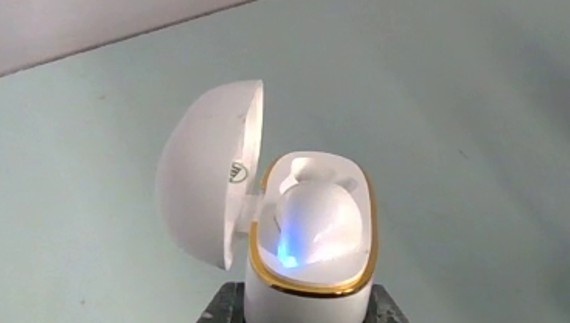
Prompt: So how far away from us is the spot at pixel (128, 28) in this picture?
A. 0.295 metres
B. 0.611 metres
Response: B. 0.611 metres

Prompt: So how far away from us is the spot at pixel (563, 28) in this picture?
A. 0.346 metres
B. 0.661 metres
Response: B. 0.661 metres

Prompt: So how far away from us is the spot at pixel (502, 275) in this picture?
A. 0.485 metres
B. 0.992 metres
C. 0.238 metres
Response: A. 0.485 metres

Prompt: So how far away from us is the spot at pixel (149, 88) in this picture?
A. 0.348 metres
B. 0.574 metres
Response: B. 0.574 metres

Prompt: So how far away from us is the spot at pixel (552, 314) in this picture?
A. 0.842 metres
B. 0.261 metres
C. 0.145 metres
D. 0.469 metres
Response: D. 0.469 metres

